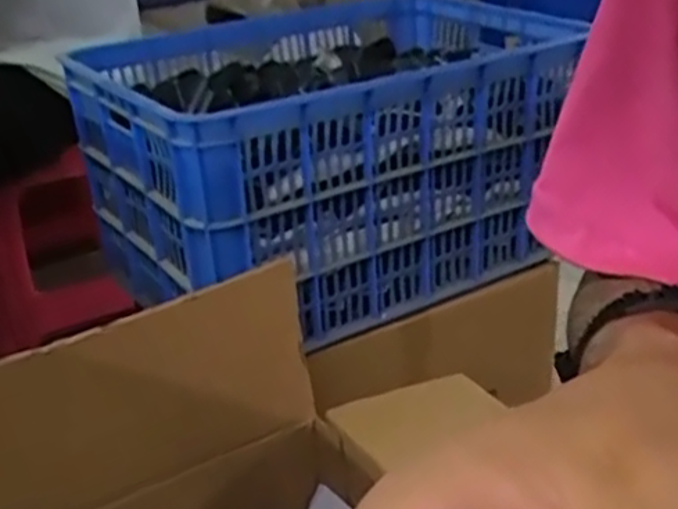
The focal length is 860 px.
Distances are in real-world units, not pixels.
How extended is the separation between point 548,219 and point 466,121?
2.106 ft

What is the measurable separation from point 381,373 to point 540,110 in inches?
14.87

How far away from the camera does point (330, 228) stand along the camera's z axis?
0.952 metres

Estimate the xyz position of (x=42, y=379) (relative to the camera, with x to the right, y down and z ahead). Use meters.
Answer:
(-0.240, 0.101, 0.708)

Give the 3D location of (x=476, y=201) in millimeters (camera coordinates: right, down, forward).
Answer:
(168, -64, 1054)

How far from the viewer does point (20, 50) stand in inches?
65.45

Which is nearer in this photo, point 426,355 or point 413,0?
point 426,355

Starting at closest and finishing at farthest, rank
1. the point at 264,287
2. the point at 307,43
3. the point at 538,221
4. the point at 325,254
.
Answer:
the point at 538,221, the point at 264,287, the point at 325,254, the point at 307,43

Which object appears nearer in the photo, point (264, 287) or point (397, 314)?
point (264, 287)

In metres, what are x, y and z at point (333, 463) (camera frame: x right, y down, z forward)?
(-0.006, 0.222, 0.913)

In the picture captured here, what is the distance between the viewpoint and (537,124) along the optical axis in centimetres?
106.5

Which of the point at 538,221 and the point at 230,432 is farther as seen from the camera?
the point at 230,432

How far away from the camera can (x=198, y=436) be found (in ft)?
2.705

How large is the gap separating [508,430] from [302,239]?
785 millimetres

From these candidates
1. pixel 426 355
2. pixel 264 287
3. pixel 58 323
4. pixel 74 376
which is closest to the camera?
pixel 74 376

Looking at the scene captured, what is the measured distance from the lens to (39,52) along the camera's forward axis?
5.470 ft

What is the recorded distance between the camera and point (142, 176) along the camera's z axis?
0.970m

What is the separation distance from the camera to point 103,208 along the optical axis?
1.133 m

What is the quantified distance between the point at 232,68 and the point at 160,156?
29.5cm

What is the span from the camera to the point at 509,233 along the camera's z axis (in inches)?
43.14

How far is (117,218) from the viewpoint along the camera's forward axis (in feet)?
3.614

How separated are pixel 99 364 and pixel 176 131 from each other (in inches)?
9.22

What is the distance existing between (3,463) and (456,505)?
661 millimetres
